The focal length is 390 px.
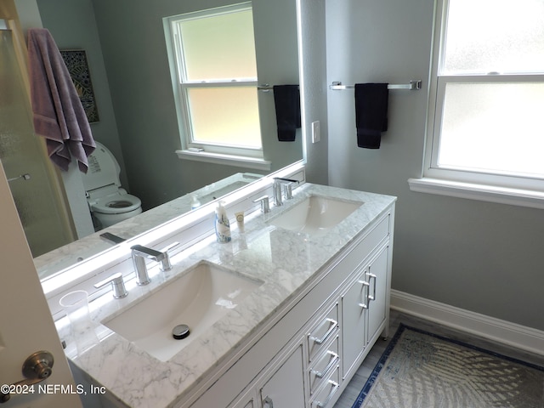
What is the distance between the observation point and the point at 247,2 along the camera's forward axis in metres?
1.77

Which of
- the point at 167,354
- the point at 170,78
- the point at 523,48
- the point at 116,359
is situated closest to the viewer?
the point at 116,359

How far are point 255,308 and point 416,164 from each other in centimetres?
144

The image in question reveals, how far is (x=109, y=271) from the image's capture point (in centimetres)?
134

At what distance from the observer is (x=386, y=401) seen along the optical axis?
74.3 inches

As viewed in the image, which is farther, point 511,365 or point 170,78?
point 511,365

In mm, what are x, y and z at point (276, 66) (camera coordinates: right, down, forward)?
(24, -706, 2010)

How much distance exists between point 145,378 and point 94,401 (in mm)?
197

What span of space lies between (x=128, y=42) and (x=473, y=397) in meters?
2.16

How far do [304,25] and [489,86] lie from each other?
1.00m

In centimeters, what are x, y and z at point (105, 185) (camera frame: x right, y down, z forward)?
(-57, -6, 133)

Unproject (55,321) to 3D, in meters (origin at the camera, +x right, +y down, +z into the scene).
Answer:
(-0.65, 0.35, 1.17)

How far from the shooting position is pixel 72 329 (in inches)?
44.0

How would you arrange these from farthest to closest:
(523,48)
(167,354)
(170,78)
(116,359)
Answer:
1. (523,48)
2. (170,78)
3. (167,354)
4. (116,359)

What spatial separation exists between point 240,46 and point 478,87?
1.22 meters

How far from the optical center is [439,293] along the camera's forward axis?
93.2 inches

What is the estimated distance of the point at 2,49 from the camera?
3.33 feet

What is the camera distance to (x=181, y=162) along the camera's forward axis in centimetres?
159

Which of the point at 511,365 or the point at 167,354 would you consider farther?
the point at 511,365

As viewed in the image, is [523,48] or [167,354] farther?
[523,48]

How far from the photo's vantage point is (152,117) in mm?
1474

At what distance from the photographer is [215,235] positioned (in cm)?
170

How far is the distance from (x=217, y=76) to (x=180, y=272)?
868mm
